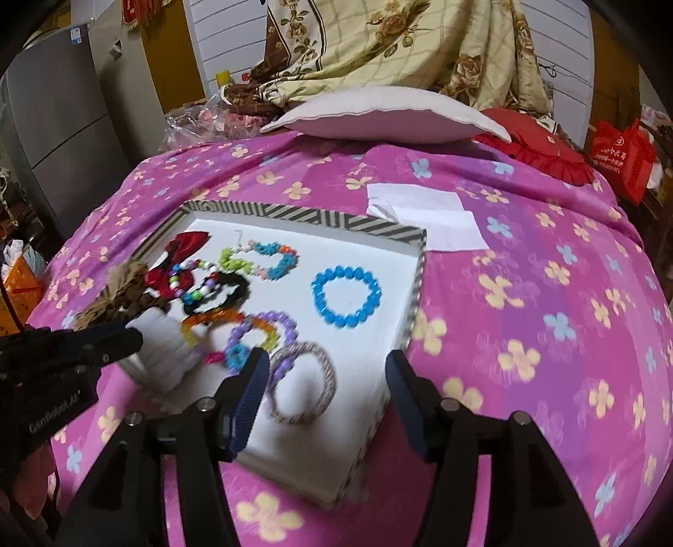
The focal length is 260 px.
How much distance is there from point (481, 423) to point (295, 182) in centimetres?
38.4

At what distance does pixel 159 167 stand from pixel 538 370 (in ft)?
2.992

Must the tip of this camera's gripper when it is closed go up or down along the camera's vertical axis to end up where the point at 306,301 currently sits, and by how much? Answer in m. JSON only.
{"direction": "up", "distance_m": 0.025}

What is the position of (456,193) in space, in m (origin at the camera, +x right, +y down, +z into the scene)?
(0.190, -0.136, 0.319)

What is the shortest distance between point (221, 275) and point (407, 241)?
185mm

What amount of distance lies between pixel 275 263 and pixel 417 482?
0.234m

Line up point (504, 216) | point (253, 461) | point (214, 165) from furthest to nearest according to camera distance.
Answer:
point (214, 165) > point (504, 216) > point (253, 461)

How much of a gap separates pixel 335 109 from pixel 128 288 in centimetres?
40.0

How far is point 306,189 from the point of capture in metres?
0.355

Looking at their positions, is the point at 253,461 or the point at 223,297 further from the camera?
the point at 223,297

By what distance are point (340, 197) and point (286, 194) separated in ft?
0.260

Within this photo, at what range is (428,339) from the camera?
0.624 ft

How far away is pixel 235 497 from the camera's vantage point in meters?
0.127

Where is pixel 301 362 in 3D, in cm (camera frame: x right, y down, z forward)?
(-1.8, 5.7, 19.1)

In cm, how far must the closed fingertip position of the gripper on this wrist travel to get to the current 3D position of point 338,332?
7.5

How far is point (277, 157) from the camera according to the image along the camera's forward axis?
470 millimetres

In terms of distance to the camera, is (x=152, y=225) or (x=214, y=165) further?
(x=214, y=165)

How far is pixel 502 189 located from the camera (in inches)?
12.62

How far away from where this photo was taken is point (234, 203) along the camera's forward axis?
29.5 cm

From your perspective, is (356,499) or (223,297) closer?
(356,499)

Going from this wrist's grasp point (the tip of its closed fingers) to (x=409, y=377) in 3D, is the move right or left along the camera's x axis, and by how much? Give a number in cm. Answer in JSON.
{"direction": "right", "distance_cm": 3.2}

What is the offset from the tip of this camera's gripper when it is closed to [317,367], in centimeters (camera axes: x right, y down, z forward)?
(-0.7, 2.4, 5.8)

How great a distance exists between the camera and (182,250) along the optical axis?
0.941 ft

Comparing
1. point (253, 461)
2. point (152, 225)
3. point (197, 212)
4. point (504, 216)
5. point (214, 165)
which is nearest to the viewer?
point (253, 461)

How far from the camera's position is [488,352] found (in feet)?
0.570

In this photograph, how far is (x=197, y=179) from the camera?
0.473 metres

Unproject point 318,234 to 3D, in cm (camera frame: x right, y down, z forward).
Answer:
(-0.7, -5.8, 27.7)
